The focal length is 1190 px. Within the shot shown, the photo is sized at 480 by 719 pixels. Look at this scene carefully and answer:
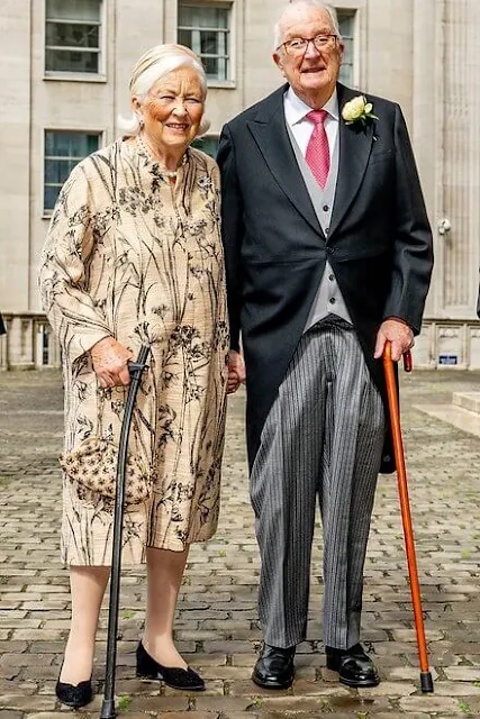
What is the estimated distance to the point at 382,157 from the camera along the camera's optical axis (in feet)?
13.5

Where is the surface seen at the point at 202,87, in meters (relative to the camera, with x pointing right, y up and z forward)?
(-0.12, 0.90, 3.93)

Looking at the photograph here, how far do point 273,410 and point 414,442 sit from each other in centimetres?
893

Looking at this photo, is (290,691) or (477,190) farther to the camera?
(477,190)

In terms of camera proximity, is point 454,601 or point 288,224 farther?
point 454,601

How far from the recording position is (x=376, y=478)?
421 centimetres

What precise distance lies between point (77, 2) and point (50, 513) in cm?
2551

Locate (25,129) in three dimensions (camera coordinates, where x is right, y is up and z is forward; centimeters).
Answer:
(-551, 590, 3062)

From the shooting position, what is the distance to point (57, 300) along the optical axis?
12.6 ft

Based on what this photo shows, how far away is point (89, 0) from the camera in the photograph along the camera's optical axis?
31078 millimetres

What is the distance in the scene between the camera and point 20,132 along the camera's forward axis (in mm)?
30594

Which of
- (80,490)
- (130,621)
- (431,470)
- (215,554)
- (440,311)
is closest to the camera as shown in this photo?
(80,490)

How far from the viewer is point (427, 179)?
105 ft

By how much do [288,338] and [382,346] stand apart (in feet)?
1.08

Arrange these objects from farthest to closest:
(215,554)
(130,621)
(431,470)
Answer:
1. (431,470)
2. (215,554)
3. (130,621)

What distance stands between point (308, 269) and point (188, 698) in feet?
4.86

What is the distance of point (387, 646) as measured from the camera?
462 cm

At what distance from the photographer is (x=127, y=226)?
12.6 ft

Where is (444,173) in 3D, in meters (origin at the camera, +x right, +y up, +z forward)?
(5.51, 5.01, 32.16)

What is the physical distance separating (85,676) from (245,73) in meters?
28.7

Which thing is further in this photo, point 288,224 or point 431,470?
point 431,470

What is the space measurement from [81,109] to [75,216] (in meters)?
27.9

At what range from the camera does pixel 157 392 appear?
3891 mm
